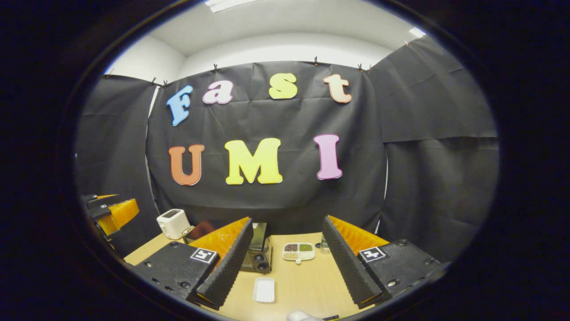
- Depth reading at the spot at (282, 199)?
- about 32.8 inches
- As seen in the photo, which lies farther from the camera: the spot at (196, 187) or the spot at (327, 227)?
- the spot at (196, 187)
- Tell me how far into the scene the spot at (203, 184) sits, measured from the camera.
- about 31.4 inches
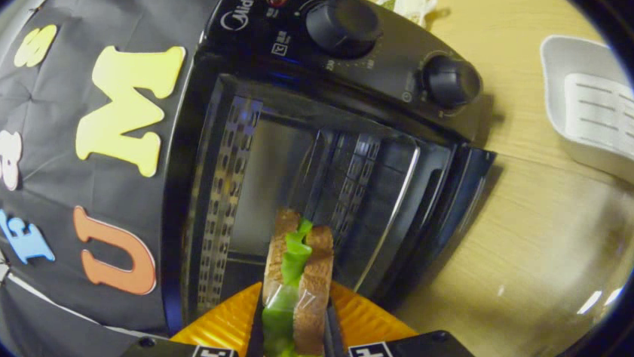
- Depth reading at the spot at (423, 127)?
- about 5.4 inches
- As seen in the photo, which lies farther from the camera: the spot at (287, 337) or the spot at (99, 178)?
- the spot at (99, 178)
- Tell me how far into the scene the spot at (180, 340) sits, measured from the camera.
- about 2.3 inches
